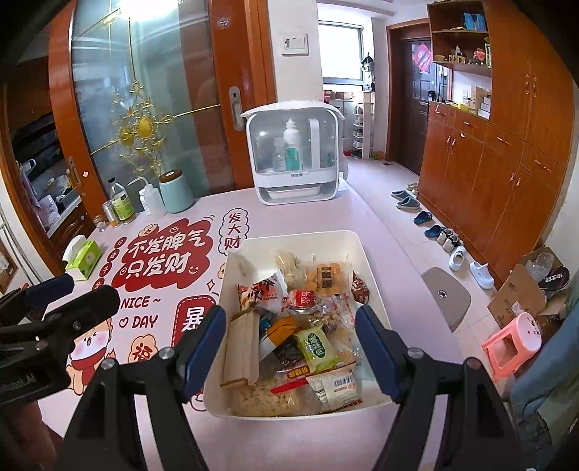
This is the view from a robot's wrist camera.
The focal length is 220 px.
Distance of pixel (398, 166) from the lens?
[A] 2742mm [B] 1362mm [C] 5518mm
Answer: [A]
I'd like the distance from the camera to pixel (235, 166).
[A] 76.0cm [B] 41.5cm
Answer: [A]
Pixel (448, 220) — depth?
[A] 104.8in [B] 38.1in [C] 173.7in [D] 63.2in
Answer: [D]
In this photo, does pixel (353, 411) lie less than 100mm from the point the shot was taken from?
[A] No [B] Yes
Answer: [A]
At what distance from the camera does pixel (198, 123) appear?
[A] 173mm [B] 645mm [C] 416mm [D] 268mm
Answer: [B]
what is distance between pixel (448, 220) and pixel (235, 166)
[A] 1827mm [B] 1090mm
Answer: [A]
